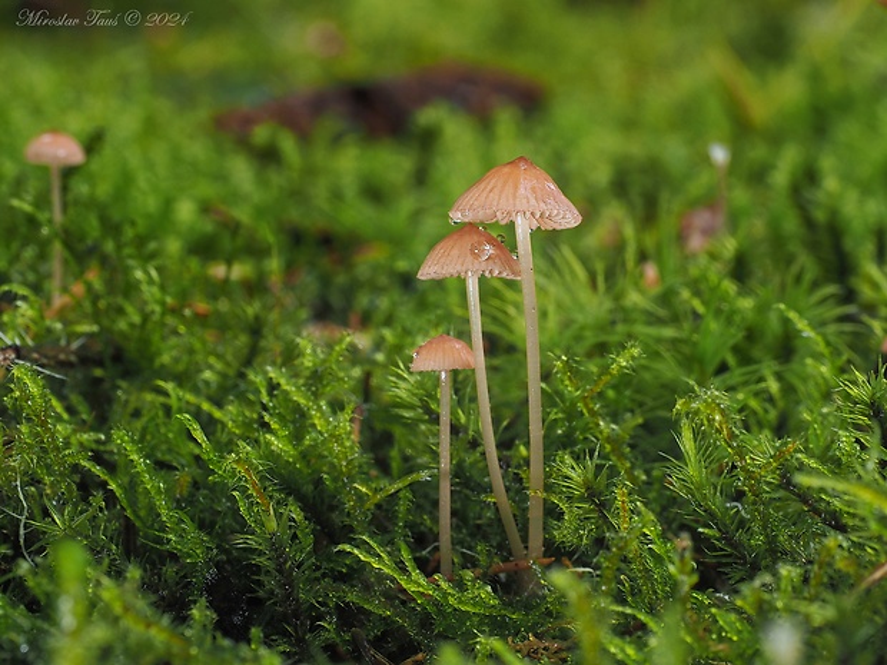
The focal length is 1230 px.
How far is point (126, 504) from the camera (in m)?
0.13
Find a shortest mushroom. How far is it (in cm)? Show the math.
Position in the image: (444, 363)
Edge pixels: (441, 335), (447, 575)
Size in the image = √((447 − 441)² + (575 − 335)²) = 240 px
Real size ≈ 2.5 cm
Depth = focal length × real size / size in the image = 1230 × 2.5 / 240 = 12.8 cm
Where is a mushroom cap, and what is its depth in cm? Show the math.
Position in the image: (517, 198)
Edge pixels: (459, 196), (575, 208)
Size in the image = √((575 − 459)² + (208 − 196)²) = 117 px
Real size ≈ 1.2 cm
Depth = focal length × real size / size in the image = 1230 × 1.2 / 117 = 12.6 cm
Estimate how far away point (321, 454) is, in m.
0.13
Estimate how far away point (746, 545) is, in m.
0.12
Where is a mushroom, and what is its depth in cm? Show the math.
Position in the image: (527, 215)
Edge pixels: (515, 160), (541, 555)
Size in the image = √((541 − 515)² + (555 − 160)²) = 396 px
Real size ≈ 4.0 cm
Depth = focal length × real size / size in the image = 1230 × 4.0 / 396 = 12.4 cm
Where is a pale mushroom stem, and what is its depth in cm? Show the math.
Position in the image: (531, 393)
Edge pixels: (520, 213), (540, 557)
Size in the image = √((540 − 520)² + (557 − 213)²) = 345 px
Real size ≈ 3.6 cm
Depth = focal length × real size / size in the image = 1230 × 3.6 / 345 = 12.8 cm
